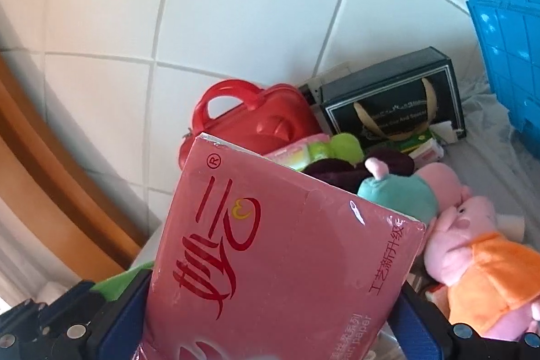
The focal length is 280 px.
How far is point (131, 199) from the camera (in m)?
0.928
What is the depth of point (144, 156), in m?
0.825
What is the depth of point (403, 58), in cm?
48.7
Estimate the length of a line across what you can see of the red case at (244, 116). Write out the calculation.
Physical size ≈ 23.9 cm
Endpoints: (191, 126), (308, 106)
Size in the image = √((308 − 191)² + (126 − 106)²) = 119 px
